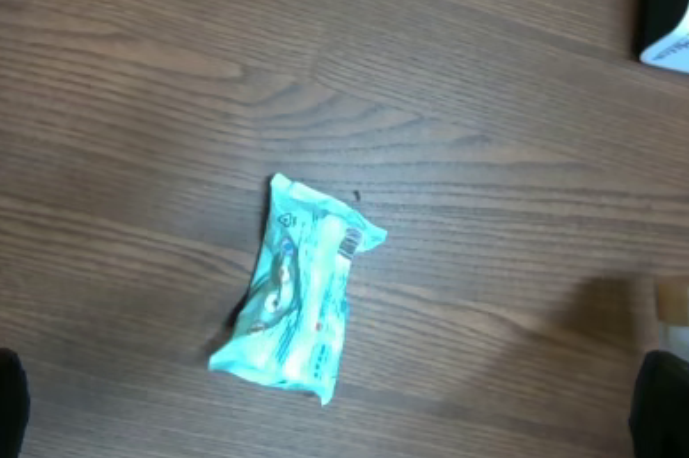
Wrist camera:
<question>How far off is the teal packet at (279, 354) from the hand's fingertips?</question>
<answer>26.4 centimetres</answer>
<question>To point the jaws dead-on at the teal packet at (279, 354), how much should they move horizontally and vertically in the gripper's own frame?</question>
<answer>left: 2.5 centimetres and down: 17.6 centimetres</answer>
